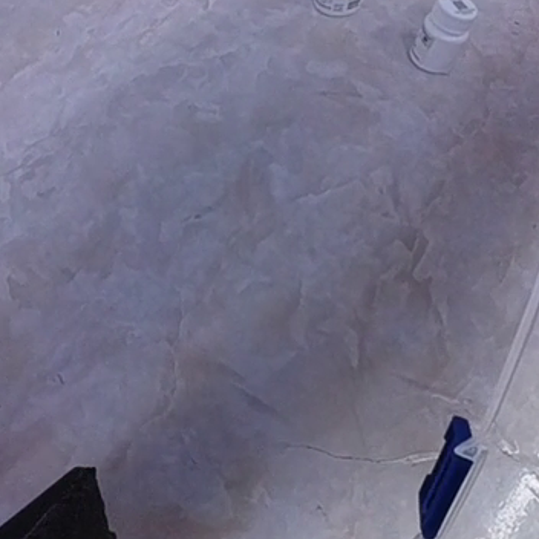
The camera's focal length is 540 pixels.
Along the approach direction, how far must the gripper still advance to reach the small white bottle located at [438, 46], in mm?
270 mm
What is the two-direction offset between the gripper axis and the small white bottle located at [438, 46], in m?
0.069 m to the right, 0.051 m up
